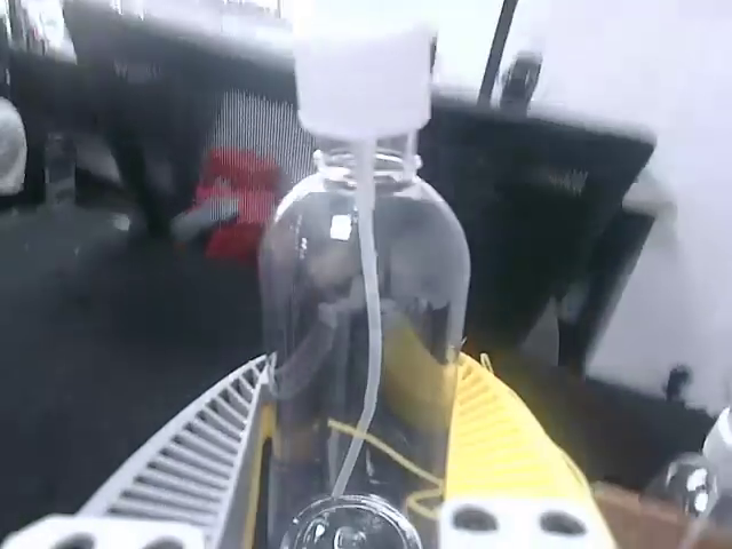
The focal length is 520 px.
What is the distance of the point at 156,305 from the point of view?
1.381 ft

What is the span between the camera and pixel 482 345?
466 mm

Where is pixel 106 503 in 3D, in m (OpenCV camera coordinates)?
(-0.036, 0.035, 0.078)

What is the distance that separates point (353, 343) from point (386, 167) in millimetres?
33

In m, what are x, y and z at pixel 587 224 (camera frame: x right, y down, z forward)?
(0.191, -0.036, 0.423)

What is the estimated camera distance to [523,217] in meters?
0.45

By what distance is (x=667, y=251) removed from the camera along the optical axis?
1342 millimetres

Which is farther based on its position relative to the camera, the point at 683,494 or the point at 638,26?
the point at 638,26

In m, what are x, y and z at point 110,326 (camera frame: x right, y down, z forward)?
(-0.178, 0.043, 0.385)

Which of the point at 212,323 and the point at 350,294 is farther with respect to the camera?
the point at 212,323

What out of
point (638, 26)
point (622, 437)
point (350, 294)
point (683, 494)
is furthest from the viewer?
point (638, 26)

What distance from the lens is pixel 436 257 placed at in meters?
0.10

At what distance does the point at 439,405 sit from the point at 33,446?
0.862 feet

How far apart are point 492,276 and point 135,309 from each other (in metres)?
0.31

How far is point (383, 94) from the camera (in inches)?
3.22

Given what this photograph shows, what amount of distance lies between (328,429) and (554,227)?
1.262ft

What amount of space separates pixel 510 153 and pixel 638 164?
9.3cm

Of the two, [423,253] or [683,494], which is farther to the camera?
[683,494]

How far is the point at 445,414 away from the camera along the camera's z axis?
0.354 feet

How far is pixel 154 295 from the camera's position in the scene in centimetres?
43.5

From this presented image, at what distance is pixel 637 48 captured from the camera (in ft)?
3.77

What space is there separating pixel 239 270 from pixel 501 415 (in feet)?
1.40

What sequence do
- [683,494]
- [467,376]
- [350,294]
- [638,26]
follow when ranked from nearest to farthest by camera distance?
1. [350,294]
2. [467,376]
3. [683,494]
4. [638,26]
